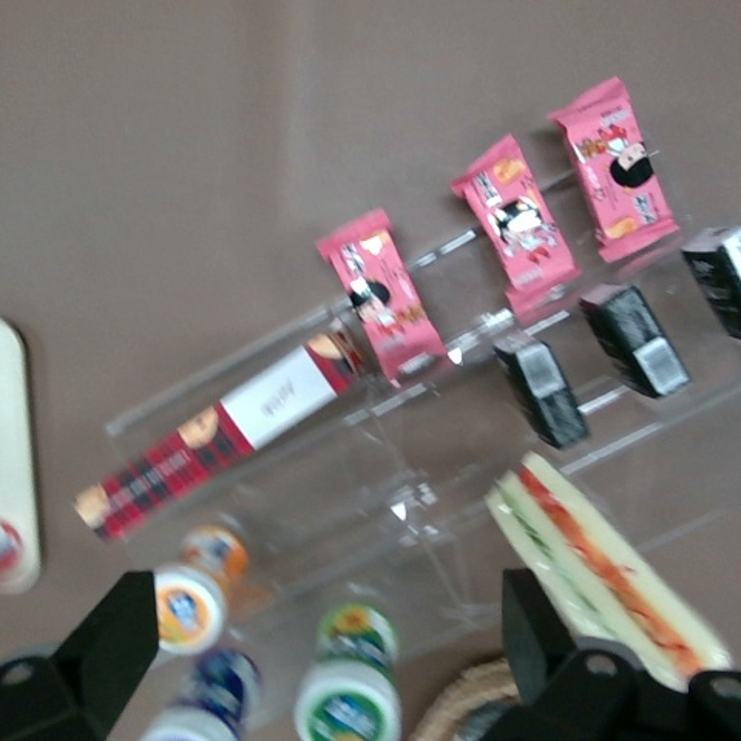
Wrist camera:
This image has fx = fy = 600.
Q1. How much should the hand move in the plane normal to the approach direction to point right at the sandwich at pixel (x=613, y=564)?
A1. 14.0 centimeters to the right / 7.3 centimeters down

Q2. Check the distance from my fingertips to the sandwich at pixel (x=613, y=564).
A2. 22.4 centimeters

